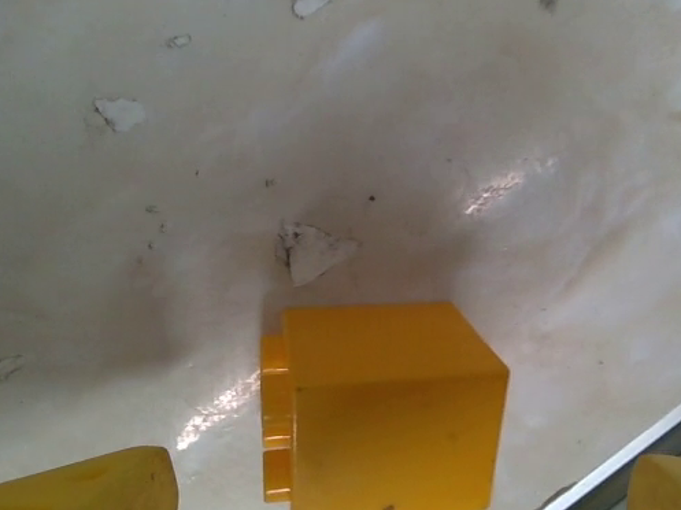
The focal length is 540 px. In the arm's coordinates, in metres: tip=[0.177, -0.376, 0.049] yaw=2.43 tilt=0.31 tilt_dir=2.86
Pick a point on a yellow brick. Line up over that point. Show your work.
Yellow brick: pixel (382, 416)
Where the gripper would land: (399, 469)
Gap right in the image ~ -0.003 m
Gap up in the image ~ 0.011 m
Image right, in the arm's axes = (cos(yaw), sin(yaw)) = (cos(2.43), sin(2.43)) = (-0.757, 0.653)
Image up, in the arm's axes = (-sin(yaw), cos(yaw)) = (-0.653, -0.757)
Move = gap right * image right + gap up * image up = -0.003 * (-0.757, 0.653) + 0.011 * (-0.653, -0.757) = (-0.005, -0.010) m
Target = tip + move = (0.177, -0.376) + (-0.005, -0.010) = (0.172, -0.386) m
Length of the move = sqrt((-0.005)**2 + (-0.010)**2) = 0.011 m
Lined up before the move (within 0.02 m)? 0.011 < 0.02, so yes
